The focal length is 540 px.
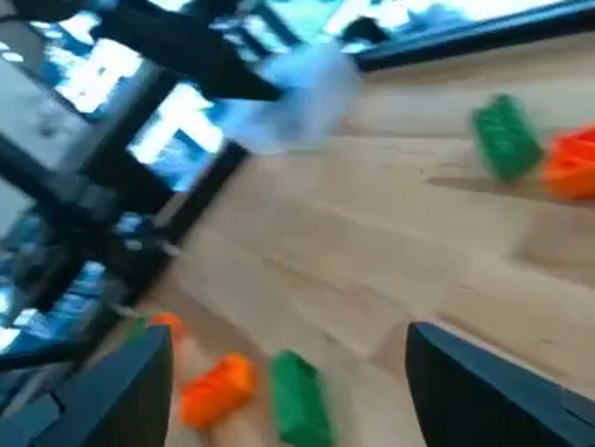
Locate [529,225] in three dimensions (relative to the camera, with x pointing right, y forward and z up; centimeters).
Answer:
(13.3, 32.4, -0.2)

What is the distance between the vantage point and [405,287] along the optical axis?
1.191 feet

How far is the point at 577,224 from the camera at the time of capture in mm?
302

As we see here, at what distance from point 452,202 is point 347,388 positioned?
147mm

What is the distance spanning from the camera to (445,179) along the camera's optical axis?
0.408 meters

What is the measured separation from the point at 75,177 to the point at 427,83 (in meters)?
0.457

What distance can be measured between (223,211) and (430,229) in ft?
1.240

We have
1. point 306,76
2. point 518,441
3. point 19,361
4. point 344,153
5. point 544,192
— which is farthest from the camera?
point 19,361

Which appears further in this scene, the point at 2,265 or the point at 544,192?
the point at 2,265

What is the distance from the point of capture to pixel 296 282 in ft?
1.522

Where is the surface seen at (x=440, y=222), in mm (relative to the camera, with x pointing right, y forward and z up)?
(97, 382, 0)

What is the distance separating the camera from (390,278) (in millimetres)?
379

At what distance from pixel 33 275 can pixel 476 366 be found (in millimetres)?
1161

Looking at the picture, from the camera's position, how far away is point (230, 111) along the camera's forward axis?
2.414ft

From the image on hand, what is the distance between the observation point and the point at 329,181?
541mm

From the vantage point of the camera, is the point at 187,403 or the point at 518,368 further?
the point at 187,403

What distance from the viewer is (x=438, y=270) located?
0.352 m

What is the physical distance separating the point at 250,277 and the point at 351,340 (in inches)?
7.30

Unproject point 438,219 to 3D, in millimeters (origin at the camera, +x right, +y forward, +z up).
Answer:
(96, 385, 2)

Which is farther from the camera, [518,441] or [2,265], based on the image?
[2,265]

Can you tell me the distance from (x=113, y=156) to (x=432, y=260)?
2.892 ft

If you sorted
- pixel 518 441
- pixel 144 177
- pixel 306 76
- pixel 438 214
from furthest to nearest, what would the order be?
pixel 144 177
pixel 306 76
pixel 438 214
pixel 518 441

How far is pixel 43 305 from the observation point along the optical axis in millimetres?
1067
